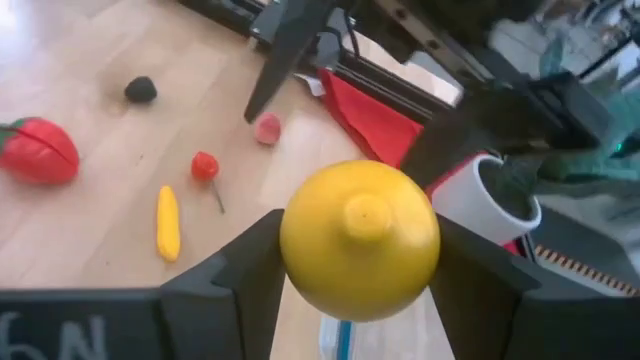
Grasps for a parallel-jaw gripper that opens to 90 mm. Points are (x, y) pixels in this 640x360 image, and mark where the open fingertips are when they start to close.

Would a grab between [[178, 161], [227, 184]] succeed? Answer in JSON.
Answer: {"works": true}

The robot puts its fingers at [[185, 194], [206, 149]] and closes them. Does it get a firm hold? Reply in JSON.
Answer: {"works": true}

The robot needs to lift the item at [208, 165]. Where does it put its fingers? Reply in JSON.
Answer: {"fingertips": [[195, 202], [209, 145]]}

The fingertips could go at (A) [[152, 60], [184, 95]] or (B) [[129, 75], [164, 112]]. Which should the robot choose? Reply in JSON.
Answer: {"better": "B", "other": "misses"}

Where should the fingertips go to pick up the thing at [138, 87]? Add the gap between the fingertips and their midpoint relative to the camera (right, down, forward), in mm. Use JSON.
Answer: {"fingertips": [[111, 92], [168, 99]], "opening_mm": 49, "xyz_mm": [-173, -81, 313]}

